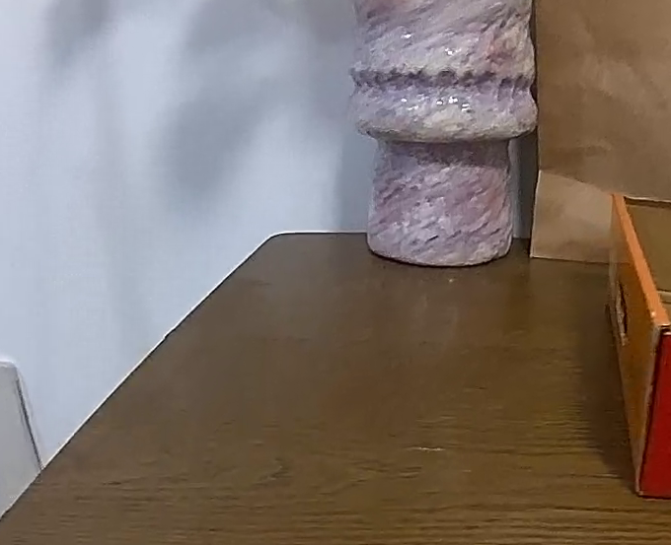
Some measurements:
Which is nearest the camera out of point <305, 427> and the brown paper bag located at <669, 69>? point <305, 427>
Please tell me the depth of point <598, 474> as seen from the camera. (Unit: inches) roughly 10.9 in
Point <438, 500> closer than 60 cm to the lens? yes
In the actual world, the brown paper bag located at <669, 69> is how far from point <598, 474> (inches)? roughly 13.7 in
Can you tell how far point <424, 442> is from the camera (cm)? roughly 30.9 cm
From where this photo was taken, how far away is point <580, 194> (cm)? roughly 53.9 cm
